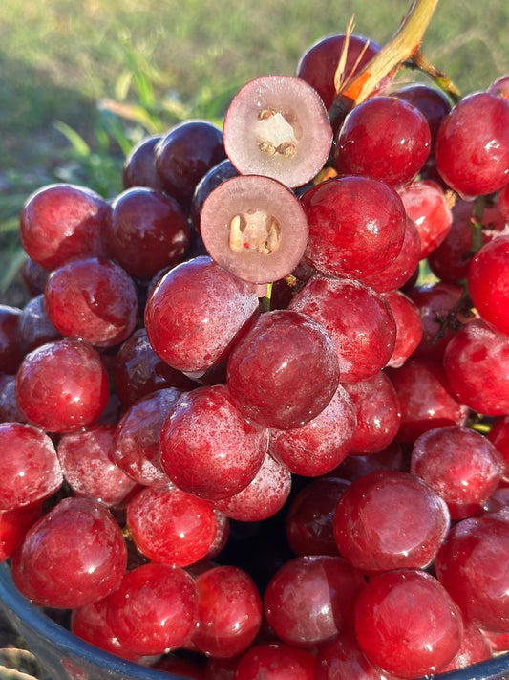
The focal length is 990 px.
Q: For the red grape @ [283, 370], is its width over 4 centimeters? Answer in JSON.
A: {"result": false}
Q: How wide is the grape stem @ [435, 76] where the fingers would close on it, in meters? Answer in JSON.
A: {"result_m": 0.003}
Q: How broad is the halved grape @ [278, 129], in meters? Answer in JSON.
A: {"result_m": 0.024}
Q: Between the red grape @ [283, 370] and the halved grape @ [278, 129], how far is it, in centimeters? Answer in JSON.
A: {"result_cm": 5.4}
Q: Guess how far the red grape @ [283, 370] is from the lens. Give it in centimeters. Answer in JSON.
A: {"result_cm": 19.5}
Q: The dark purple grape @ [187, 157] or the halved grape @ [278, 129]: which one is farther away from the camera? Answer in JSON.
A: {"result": "dark purple grape"}
